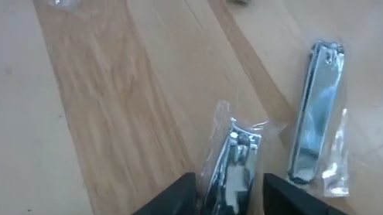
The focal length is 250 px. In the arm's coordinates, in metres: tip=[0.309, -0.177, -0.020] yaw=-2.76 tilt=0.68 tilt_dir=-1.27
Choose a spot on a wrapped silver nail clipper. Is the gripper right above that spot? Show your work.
Wrapped silver nail clipper: at (230, 174)
Where the gripper would land: (232, 184)
Gap right in the image ≈ -0.004 m
Gap up in the image ≈ 0.001 m
Image right, in the arm's axes = (cos(yaw), sin(yaw)) = (cos(-2.76), sin(-2.76)) = (-0.928, -0.372)
Image up, in the arm's axes = (-sin(yaw), cos(yaw)) = (0.372, -0.928)
Move = gap right × image right + gap up × image up = -0.004 × (-0.928, -0.372) + 0.001 × (0.372, -0.928) = (0.004, 0.001) m
Goal = tip + move = (0.309, -0.177) + (0.004, 0.001) = (0.313, -0.176) m
Distance to move = √(0.004² + 0.001²) = 0.004 m
Lined up (within 0.02 m)? 0.004 < 0.02, so yes
